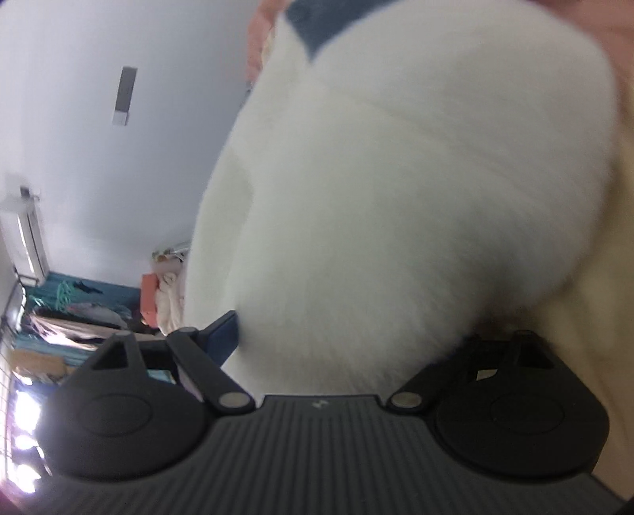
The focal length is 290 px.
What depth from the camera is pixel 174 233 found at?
1.995 m

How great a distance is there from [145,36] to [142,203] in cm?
111.1

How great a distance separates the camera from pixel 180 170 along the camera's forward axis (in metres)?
1.679

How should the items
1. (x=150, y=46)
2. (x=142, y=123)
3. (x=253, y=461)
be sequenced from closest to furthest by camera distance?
(x=253, y=461), (x=150, y=46), (x=142, y=123)

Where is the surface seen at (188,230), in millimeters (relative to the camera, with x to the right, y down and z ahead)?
(-979, -97, 2021)

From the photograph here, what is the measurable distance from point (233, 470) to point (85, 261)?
2.642 meters

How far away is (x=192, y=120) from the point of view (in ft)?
4.853

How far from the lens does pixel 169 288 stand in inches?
76.58

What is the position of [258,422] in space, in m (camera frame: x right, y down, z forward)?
(-0.012, 0.035, 0.049)

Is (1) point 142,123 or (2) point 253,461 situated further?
(1) point 142,123

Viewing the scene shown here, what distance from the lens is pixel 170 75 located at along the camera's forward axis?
1.245 metres

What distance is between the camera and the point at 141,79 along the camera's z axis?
120.0 centimetres

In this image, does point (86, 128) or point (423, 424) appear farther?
point (86, 128)

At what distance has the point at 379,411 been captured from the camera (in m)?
0.054

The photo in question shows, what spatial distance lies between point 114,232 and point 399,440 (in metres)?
2.343

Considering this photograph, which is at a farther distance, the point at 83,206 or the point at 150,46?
the point at 83,206

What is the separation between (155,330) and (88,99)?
1.704 m

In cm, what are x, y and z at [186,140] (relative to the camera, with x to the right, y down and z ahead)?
(-80.0, -62.0, 155.6)

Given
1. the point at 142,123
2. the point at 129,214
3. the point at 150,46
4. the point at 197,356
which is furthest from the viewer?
the point at 129,214

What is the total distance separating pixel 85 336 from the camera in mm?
1390

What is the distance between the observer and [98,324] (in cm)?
145.3

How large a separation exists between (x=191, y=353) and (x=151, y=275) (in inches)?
93.64

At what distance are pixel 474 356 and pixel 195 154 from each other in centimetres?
185.4
